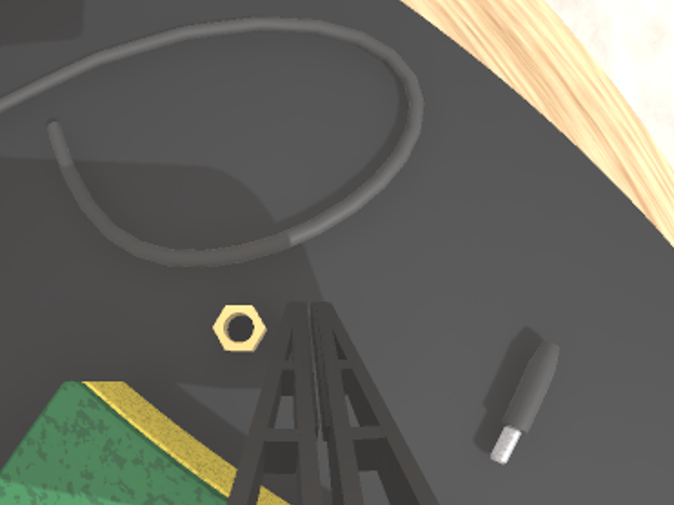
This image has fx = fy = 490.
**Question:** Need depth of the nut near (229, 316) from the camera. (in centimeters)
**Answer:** 13.7cm

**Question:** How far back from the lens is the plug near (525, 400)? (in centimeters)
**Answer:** 13.2cm

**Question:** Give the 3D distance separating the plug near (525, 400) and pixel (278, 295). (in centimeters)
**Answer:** 7.9cm

